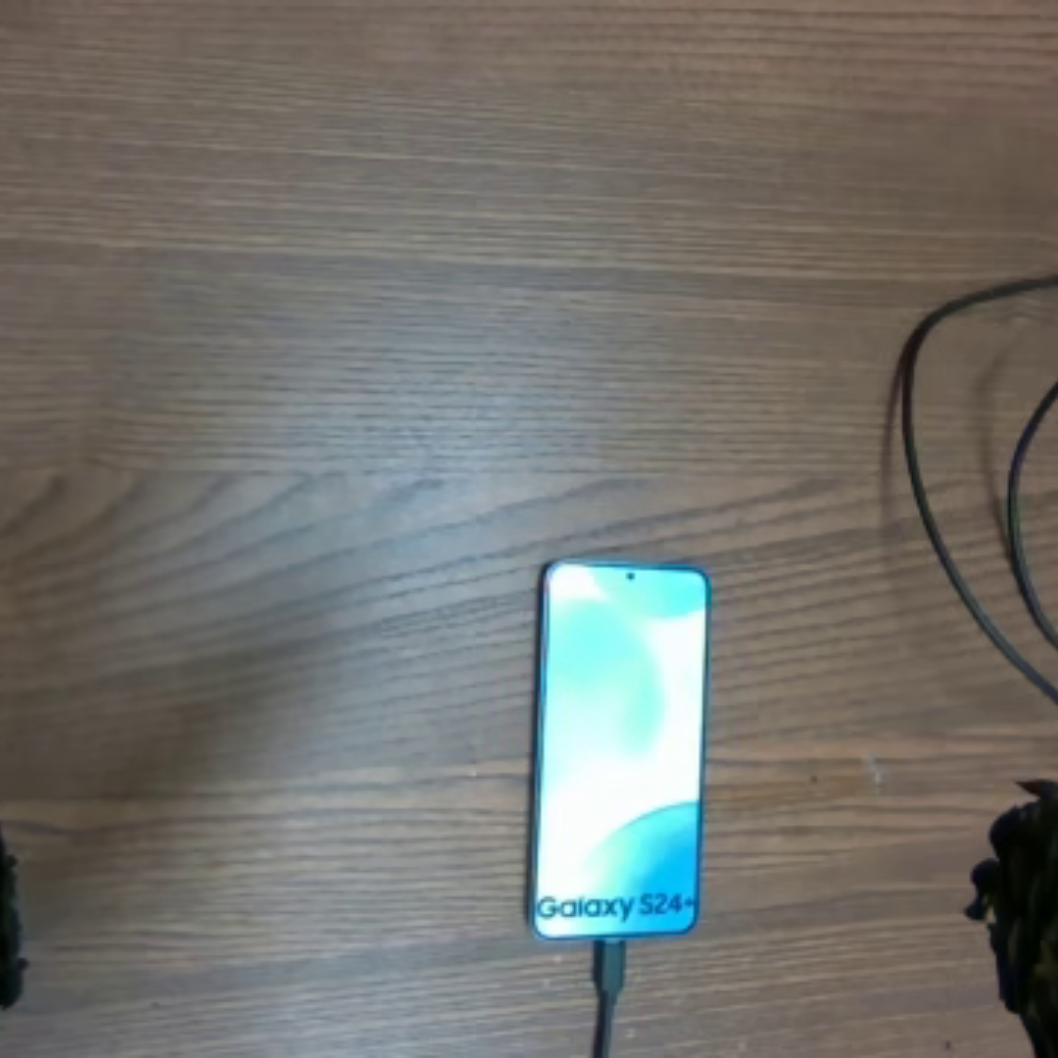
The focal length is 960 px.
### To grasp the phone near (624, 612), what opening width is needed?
3 inches

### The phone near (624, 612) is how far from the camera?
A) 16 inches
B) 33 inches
A

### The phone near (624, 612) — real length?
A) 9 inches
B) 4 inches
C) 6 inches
C

